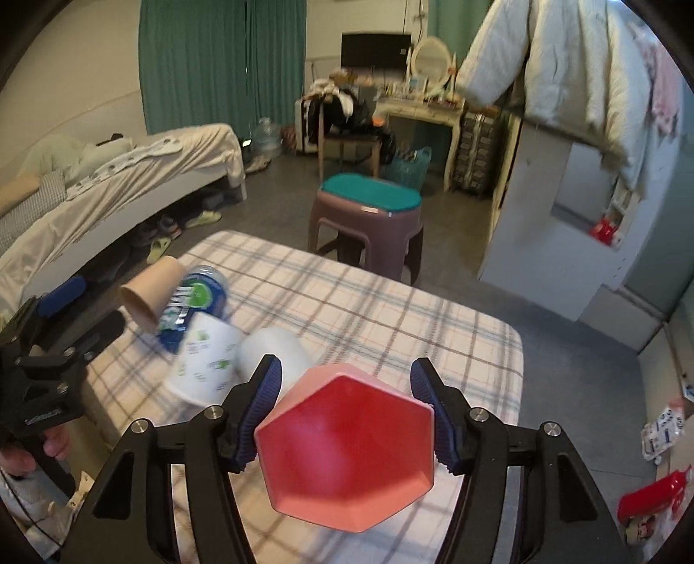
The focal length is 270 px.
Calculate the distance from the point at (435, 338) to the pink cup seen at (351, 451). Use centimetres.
26.3 cm

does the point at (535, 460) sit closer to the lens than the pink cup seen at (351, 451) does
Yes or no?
yes

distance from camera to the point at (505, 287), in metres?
1.123 m

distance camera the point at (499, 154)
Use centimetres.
173.1 cm

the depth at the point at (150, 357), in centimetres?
27.8 cm

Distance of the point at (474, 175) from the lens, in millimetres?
1857 mm

